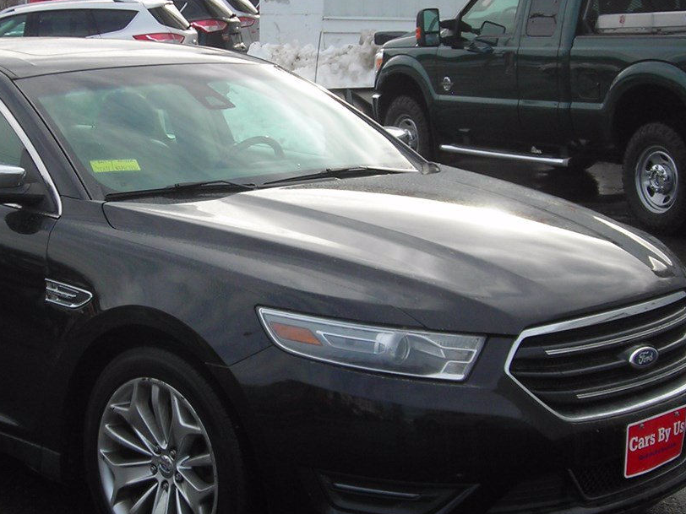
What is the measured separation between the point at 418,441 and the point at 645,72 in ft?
21.7

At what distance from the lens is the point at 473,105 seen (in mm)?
11537

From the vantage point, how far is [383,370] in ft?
11.3

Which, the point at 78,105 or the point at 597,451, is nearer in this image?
the point at 597,451

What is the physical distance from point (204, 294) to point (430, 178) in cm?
151

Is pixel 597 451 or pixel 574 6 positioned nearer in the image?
pixel 597 451

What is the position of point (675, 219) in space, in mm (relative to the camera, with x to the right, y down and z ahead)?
(2363, -278, 9531)

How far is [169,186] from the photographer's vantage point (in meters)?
4.32

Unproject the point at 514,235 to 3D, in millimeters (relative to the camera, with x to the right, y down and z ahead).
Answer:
(524, -66, 4044)

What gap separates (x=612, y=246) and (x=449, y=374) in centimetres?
96

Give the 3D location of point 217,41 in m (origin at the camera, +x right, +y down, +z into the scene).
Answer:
(-2.12, -3.66, 21.80)

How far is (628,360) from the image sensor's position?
147 inches

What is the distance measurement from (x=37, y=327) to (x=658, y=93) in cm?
661

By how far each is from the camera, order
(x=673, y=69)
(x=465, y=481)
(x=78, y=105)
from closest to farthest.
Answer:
(x=465, y=481)
(x=78, y=105)
(x=673, y=69)

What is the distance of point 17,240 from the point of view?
13.7 ft

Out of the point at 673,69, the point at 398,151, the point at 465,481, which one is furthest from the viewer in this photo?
the point at 673,69

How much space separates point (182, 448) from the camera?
3740 mm

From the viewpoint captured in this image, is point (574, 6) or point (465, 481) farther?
point (574, 6)

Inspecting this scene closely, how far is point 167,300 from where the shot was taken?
3.70 m

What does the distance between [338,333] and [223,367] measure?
0.34 metres

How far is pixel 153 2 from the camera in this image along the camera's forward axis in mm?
19532

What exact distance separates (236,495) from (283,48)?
54.4 feet

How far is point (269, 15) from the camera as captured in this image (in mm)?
19880
